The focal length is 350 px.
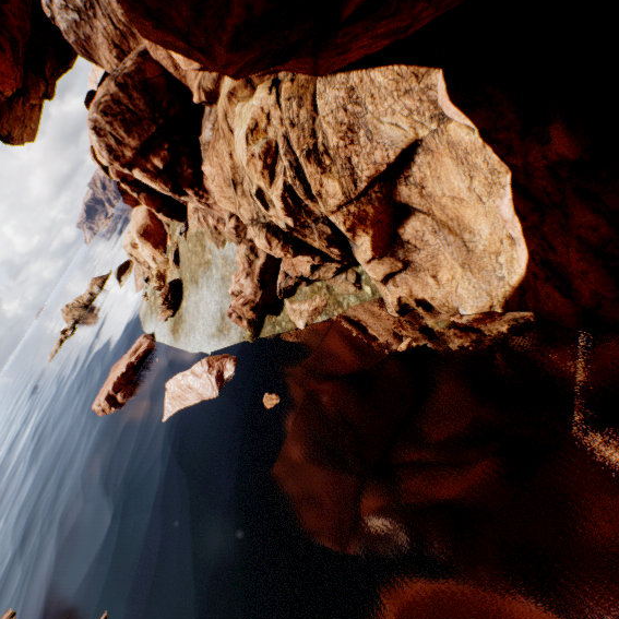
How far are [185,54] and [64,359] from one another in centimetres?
4591

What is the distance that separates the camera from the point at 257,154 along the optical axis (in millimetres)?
5424

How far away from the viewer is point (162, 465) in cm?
1050

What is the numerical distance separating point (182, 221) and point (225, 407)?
785 centimetres

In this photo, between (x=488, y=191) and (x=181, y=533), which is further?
(x=181, y=533)

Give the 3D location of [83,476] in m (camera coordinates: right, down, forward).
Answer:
(-10.19, 7.52, 15.30)

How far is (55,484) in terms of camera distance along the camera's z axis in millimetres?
18018

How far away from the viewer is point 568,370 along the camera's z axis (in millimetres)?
4370

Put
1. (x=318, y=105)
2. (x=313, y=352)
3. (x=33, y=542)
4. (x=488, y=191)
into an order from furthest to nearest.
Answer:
(x=33, y=542), (x=313, y=352), (x=318, y=105), (x=488, y=191)

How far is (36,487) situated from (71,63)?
1041 inches

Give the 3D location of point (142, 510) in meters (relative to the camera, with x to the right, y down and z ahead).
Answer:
(-4.93, 5.91, 10.08)

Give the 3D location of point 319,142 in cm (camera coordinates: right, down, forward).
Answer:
(13, -243, 509)

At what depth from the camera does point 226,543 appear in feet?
22.9

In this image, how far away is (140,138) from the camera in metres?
7.55

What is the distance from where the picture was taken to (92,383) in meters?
22.9

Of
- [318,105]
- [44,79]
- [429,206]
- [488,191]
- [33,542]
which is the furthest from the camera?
[44,79]

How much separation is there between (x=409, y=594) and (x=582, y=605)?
1.82 m

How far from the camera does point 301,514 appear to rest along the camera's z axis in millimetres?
6071

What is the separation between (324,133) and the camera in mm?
4966

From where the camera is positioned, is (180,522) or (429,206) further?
(180,522)

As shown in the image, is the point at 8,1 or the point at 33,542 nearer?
the point at 8,1

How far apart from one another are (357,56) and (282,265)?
516 cm

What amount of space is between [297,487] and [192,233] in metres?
10.0
